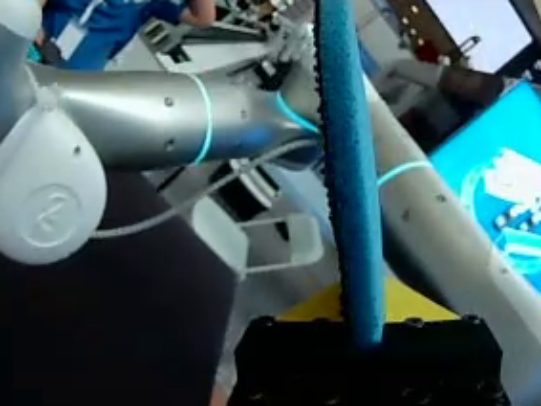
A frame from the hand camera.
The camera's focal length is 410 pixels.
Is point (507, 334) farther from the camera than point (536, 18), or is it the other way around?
point (536, 18)
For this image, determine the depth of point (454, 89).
5.75m
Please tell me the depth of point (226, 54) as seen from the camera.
4.04m
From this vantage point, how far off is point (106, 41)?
1.24m
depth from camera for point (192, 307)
0.85m
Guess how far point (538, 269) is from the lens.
1.28m
